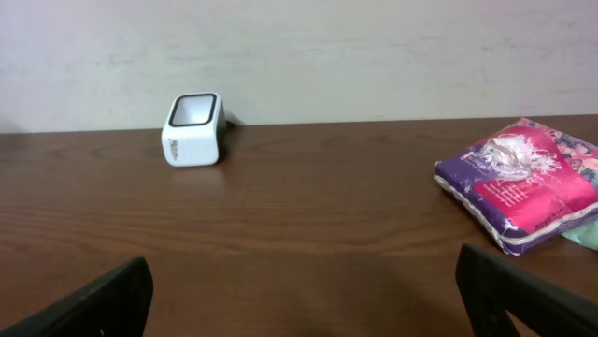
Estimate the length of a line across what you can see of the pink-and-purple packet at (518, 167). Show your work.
Actual size ≈ 12.6 cm
Edge pixels: (499, 131), (553, 235)
Apparent size = sqrt((553 - 499)^2 + (235 - 131)^2) = 117 px
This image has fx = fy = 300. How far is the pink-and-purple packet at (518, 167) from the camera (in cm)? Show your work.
Distance = focal length * actual size / apparent size = 300 * 12.6 / 117 = 32.3 cm
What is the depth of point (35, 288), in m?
0.306
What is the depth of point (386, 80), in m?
0.559
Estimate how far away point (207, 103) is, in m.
0.513
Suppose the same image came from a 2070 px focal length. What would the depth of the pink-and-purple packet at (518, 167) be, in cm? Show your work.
Distance = focal length * actual size / apparent size = 2070 * 12.6 / 117 = 222.9 cm
